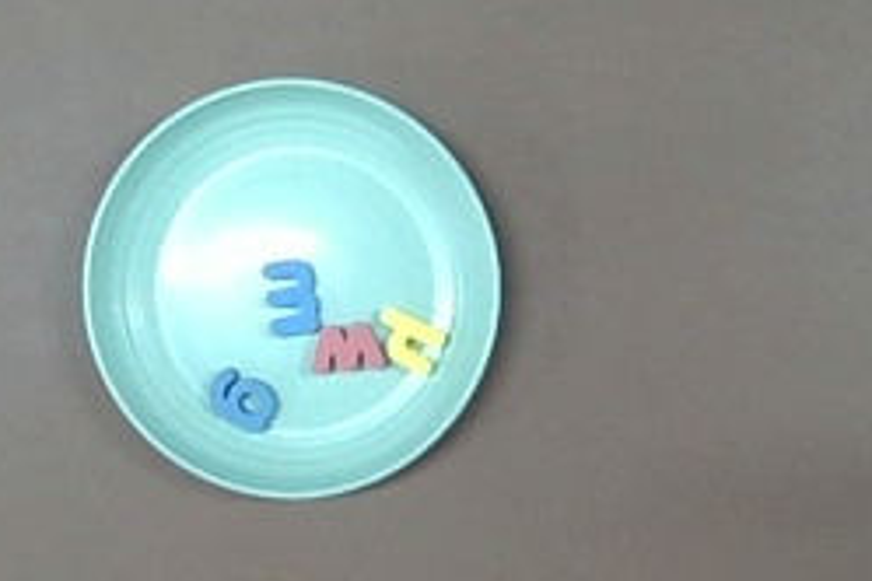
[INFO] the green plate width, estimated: 19.8 cm
